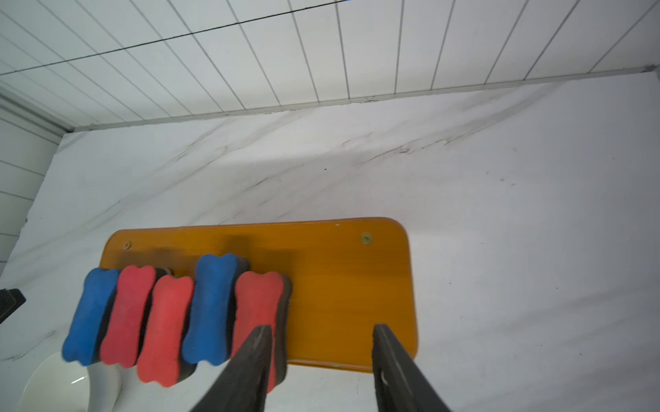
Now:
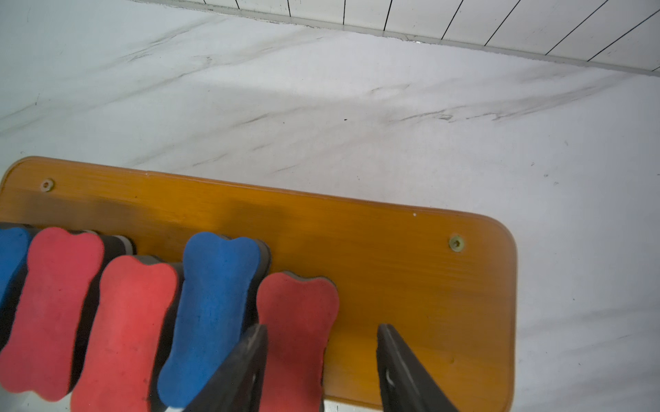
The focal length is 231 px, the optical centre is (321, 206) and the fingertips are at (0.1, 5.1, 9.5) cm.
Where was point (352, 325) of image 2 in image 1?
[302, 305]
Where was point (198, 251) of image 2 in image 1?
[203, 265]
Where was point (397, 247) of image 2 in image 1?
[327, 247]
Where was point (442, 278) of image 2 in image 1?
[358, 264]
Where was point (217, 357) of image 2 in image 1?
[215, 327]
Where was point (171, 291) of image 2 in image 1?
[189, 291]
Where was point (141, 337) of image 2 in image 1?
[173, 321]
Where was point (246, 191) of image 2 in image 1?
[235, 229]
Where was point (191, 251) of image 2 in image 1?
[199, 266]
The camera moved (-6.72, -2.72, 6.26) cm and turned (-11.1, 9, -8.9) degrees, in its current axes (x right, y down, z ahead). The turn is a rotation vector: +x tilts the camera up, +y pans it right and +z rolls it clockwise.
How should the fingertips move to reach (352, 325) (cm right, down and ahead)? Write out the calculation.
In image 1: (302, 305)
Lens distortion: small
With the camera's turn undone = (302, 305) rotated by (11.1, -9, 8.9) degrees = (256, 251)
Parallax in x = 256 − 352 = -96 px
Pixels from centre = 256 − 321 = -65 px
Depth = (focal length × move right − pixels from centre × move ahead) ÷ parallax = (231 × (-6.72) − (-65) × 6.26) ÷ (-96) = (-1552.32 − (-406.9)) ÷ (-96) = -1145.42 ÷ (-96) = 11.9 cm
Right of the camera ≈ 1.6 cm
Down from the camera ≈ 5.7 cm
From the fingertips = (right, down, depth) − fingertips = (1.6, 5.7, 11.9) − (0.1, 5.1, 9.5) = (1.5, 0.6, 2.4) cm
Would the fingertips close on that exact spot? no
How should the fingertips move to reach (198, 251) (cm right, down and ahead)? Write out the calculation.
In image 1: (203, 265)
Lens distortion: small, but non-square pixels can throw off triangulation
Depth ≈ 11.0 cm
Right of the camera ≈ -5.8 cm
Down from the camera ≈ 2.0 cm
From the fingertips = (right, down, depth) − fingertips = (-5.8, 2.0, 11.0) − (0.1, 5.1, 9.5) = (-5.9, -3.1, 1.5) cm
Would the fingertips close on that exact spot? no
